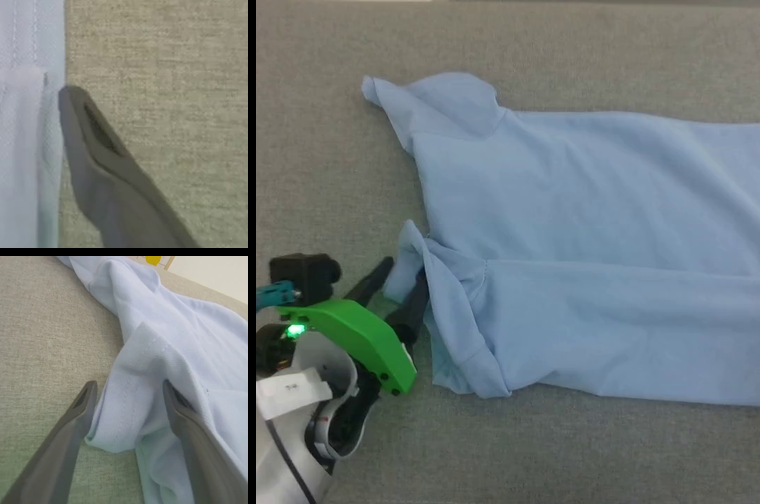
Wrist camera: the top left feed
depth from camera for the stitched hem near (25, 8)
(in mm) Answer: 127 mm
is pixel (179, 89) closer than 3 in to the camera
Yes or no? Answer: no
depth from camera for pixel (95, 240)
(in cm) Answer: 11.9 cm
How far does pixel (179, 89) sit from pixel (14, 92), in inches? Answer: 1.8 in
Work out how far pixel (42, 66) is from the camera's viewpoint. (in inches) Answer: 4.8 in
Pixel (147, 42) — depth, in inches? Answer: 5.1 in
